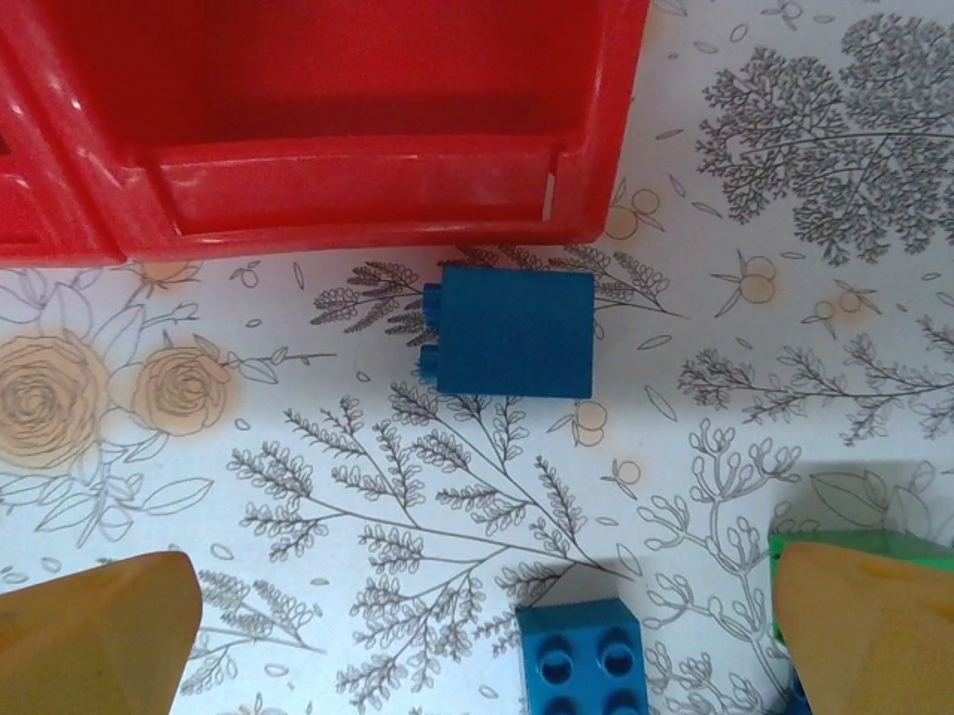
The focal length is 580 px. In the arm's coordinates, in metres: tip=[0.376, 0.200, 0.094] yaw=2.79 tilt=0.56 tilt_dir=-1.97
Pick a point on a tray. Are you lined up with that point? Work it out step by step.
Tray: pixel (343, 151)
Where the gripper would land: (476, 509)
Gap right in the image: about -0.030 m
Gap up in the image: about 0.087 m
Image right, in the arm's axes = (cos(yaw), sin(yaw)) = (cos(2.79), sin(2.79)) = (-0.939, 0.344)
Image up, in the arm's axes = (-sin(yaw), cos(yaw)) = (-0.344, -0.939)
Move = gap right * image right + gap up * image up = -0.030 * (-0.939, 0.344) + 0.087 * (-0.344, -0.939) = (-0.002, -0.092) m
Target = tip + move = (0.376, 0.200) + (-0.002, -0.092) = (0.374, 0.108) m
Distance to move = sqrt((-0.002)^2 + (-0.092)^2) = 0.092 m
Lined up (within 0.02 m)? 0.092 >= 0.02, so no
